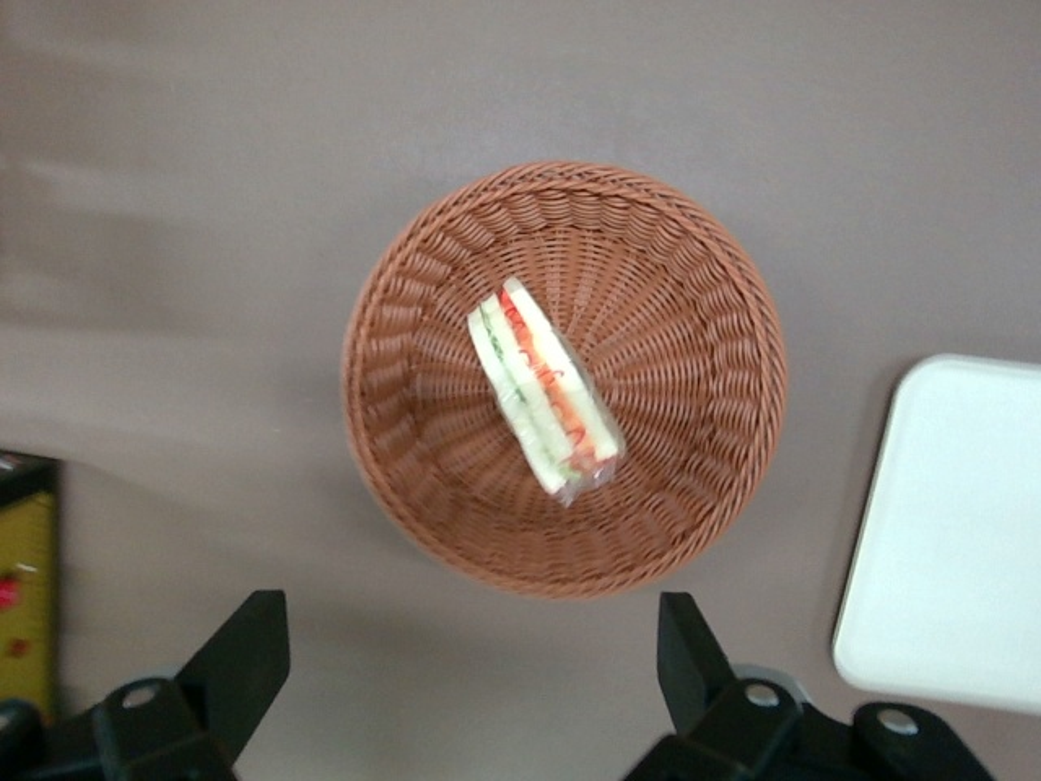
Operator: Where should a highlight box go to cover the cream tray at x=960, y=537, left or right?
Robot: right
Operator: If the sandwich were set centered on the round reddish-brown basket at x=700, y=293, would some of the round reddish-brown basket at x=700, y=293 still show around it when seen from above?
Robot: yes
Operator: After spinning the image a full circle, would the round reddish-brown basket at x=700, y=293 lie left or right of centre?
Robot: right
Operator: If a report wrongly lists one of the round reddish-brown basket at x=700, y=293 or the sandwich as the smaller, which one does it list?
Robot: the round reddish-brown basket
